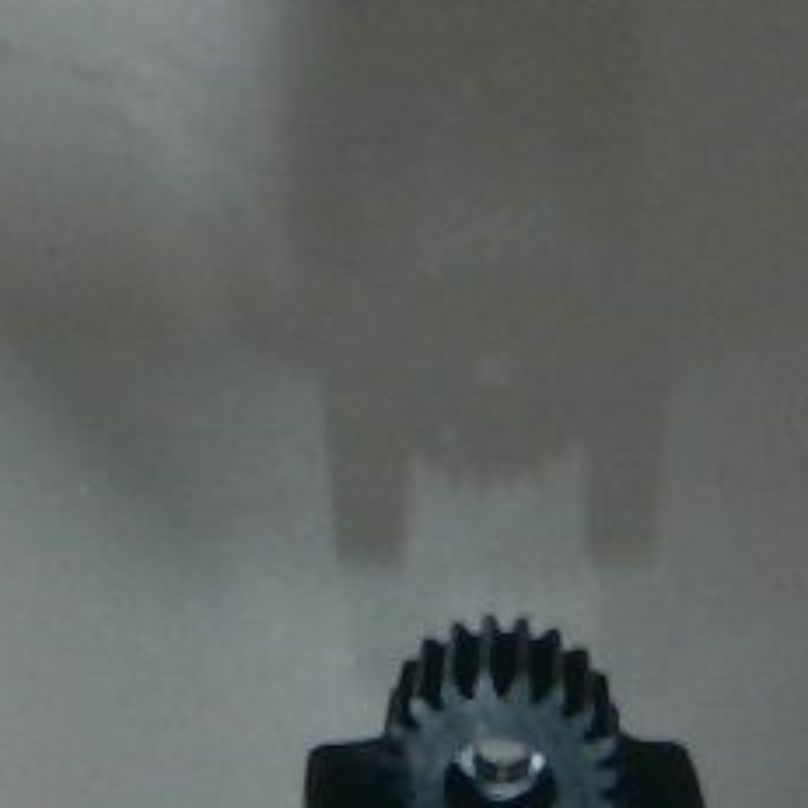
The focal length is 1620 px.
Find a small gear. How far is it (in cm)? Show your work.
Location: (505, 718)
Endpoints: (407, 769), (612, 724)
Size in the image = sqrt((612 - 407)^2 + (769 - 724)^2) = 210 px
Actual size ≈ 1.9 cm
Depth = focal length * actual size / size in the image = 1620 * 1.9 / 210 = 14.7 cm
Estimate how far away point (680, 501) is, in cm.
17.9
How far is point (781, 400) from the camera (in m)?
0.175
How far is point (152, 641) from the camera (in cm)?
18.6
